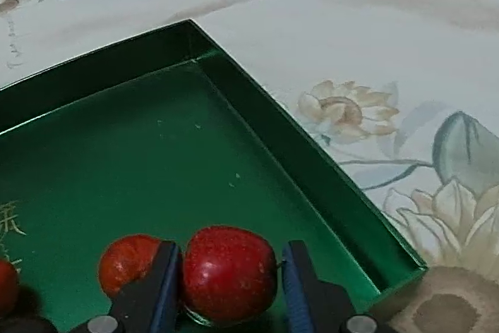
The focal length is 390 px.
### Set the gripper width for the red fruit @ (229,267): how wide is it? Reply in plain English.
Close to 2.7 cm.

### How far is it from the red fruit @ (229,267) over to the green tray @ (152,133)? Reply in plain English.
13.1 cm or so.

